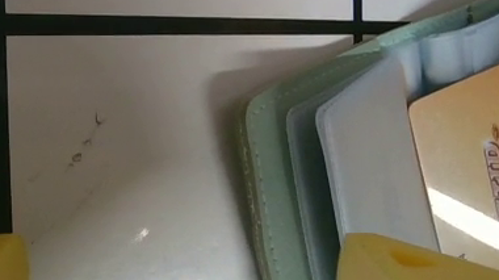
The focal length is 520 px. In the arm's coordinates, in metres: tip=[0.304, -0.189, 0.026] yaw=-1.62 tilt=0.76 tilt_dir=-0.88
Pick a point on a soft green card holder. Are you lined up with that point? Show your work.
Soft green card holder: pixel (267, 166)
Going straight down, the gripper lands at: (135, 233)
Error right in the picture ≈ 0.031 m
Error up in the picture ≈ 0.013 m
Picture right, in the arm's axes = (cos(yaw), sin(yaw)) = (cos(-1.62), sin(-1.62)) = (-0.049, -0.999)
Picture up, in the arm's axes = (-sin(yaw), cos(yaw)) = (0.999, -0.049)
Move = error right × picture right + error up × picture up = 0.031 × (-0.049, -0.999) + 0.013 × (0.999, -0.049) = (0.011, -0.032) m
New position = tip + move = (0.304, -0.189) + (0.011, -0.032) = (0.315, -0.221) m
Length of the move = √(0.011² + (-0.032)²) = 0.034 m
Lined up (within 0.02 m)? 0.034 ≥ 0.02, so no
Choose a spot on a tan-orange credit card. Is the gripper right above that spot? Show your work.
Tan-orange credit card: pixel (495, 133)
Going straight down, the gripper lands at: (135, 233)
Error right in the picture ≈ 0.118 m
Error up in the picture ≈ 0.016 m
Picture right, in the arm's axes = (cos(yaw), sin(yaw)) = (cos(-1.62), sin(-1.62)) = (-0.049, -0.999)
Picture up, in the arm's axes = (-sin(yaw), cos(yaw)) = (0.999, -0.049)
Move = error right × picture right + error up × picture up = 0.118 × (-0.049, -0.999) + 0.016 × (0.999, -0.049) = (0.010, -0.119) m
New position = tip + move = (0.304, -0.189) + (0.010, -0.119) = (0.314, -0.308) m
Length of the move = √(0.010² + (-0.119)²) = 0.119 m
Lined up (within 0.02 m)? 0.119 ≥ 0.02, so no
